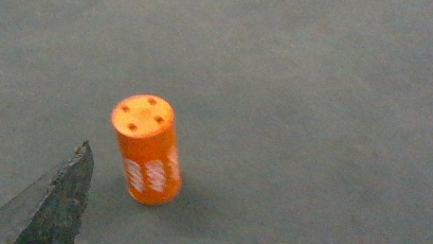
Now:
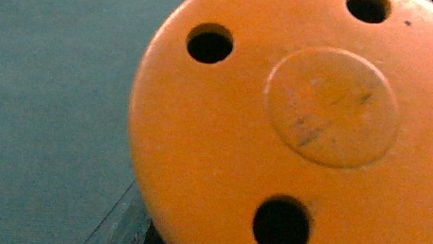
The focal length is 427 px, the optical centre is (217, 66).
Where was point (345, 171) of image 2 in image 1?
out of view
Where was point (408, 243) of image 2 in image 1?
out of view
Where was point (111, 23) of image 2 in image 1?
[114, 17]
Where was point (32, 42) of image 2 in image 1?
[32, 42]
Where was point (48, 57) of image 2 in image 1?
[51, 58]
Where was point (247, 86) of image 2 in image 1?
moved
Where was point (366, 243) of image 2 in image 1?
out of view
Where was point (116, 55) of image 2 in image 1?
[124, 52]
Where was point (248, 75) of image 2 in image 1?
moved
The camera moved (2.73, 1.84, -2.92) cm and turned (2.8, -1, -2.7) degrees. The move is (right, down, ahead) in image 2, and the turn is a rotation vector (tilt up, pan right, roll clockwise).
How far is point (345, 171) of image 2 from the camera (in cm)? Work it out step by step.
Same point in image 1: out of view, so can't triangulate
Depth ≈ 6.9 cm
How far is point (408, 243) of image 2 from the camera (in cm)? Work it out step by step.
Same point in image 1: out of view, so can't triangulate
Depth ≈ 6.2 cm
